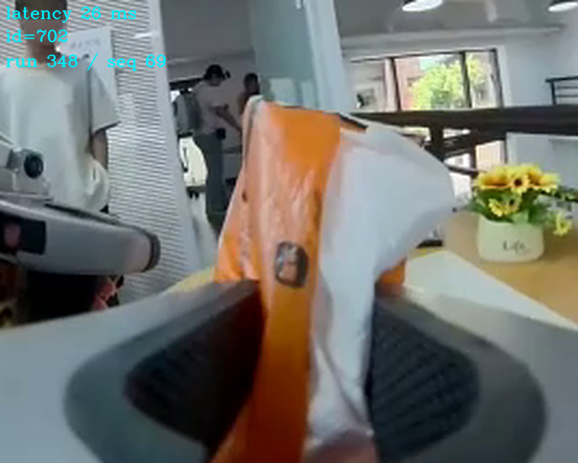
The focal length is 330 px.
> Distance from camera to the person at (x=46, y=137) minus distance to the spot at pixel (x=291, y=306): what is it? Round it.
It's 79cm farther away.
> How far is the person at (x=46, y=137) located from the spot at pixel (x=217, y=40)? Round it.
Close to 279cm.
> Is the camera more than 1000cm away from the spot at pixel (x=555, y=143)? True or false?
false
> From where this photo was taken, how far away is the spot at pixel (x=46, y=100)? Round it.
Estimated at 88cm.
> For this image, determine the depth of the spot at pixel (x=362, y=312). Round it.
About 11cm from the camera.
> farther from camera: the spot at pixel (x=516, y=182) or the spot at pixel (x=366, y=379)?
The spot at pixel (x=516, y=182) is further away.
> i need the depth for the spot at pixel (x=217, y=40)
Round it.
Roughly 307cm.
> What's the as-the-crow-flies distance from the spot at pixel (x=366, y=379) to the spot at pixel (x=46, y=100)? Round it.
That's roughly 120cm.
